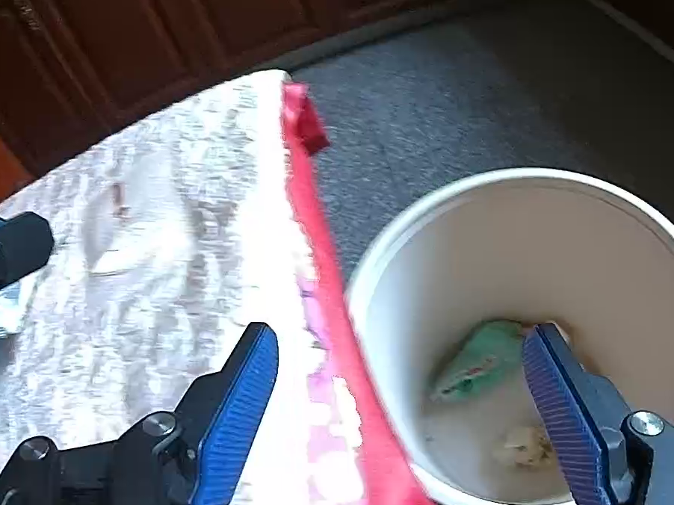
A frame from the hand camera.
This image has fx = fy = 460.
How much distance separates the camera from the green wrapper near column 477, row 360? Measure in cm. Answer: Looks like 49.4 cm.
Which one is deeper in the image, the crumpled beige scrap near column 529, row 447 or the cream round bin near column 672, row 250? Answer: The crumpled beige scrap lies farther out.
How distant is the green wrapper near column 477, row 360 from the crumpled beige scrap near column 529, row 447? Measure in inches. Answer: Roughly 4.6 in in a straight line.
